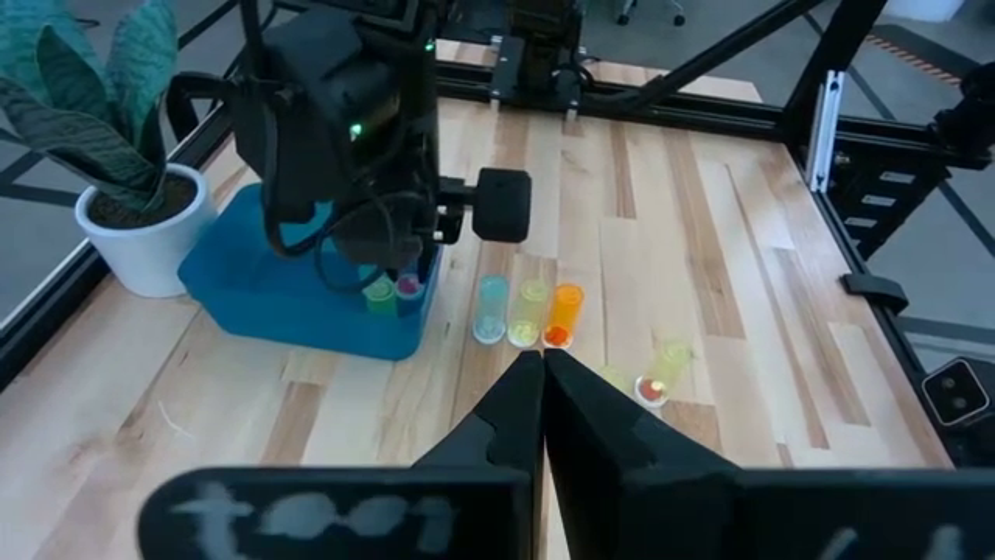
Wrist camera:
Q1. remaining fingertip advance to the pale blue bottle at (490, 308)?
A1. The pale blue bottle at (490, 308) is 0.274 m ahead.

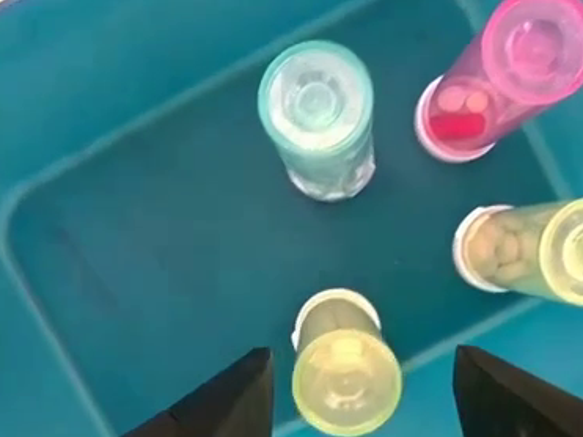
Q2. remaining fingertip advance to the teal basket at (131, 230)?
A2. The teal basket at (131, 230) is 0.059 m ahead.

